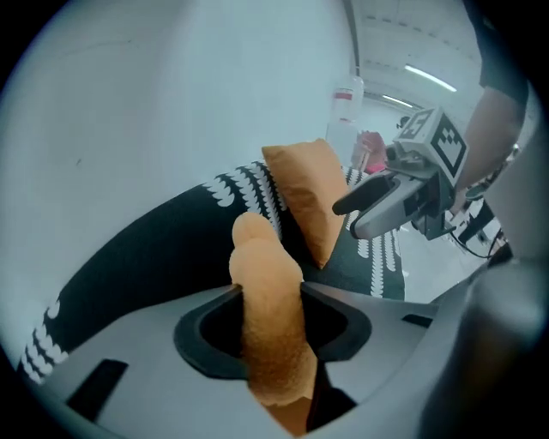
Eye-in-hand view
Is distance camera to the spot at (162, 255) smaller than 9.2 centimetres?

no

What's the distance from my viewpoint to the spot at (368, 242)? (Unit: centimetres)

46.5

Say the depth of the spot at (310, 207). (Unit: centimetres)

32.9

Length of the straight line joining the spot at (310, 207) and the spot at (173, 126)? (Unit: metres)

0.342

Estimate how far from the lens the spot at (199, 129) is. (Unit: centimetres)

20.2

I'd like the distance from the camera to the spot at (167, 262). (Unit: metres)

0.173

